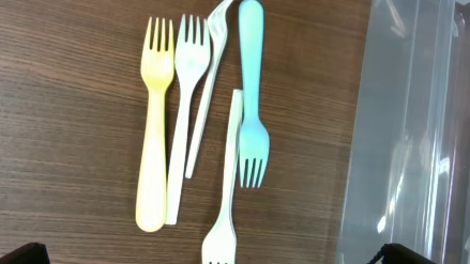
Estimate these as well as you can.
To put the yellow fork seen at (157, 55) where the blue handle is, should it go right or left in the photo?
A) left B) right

B) right

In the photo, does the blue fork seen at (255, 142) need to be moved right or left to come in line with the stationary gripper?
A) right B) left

B) left

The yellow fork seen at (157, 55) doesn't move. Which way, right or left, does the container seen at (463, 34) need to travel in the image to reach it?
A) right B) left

B) left

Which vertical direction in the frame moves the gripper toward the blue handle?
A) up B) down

A) up

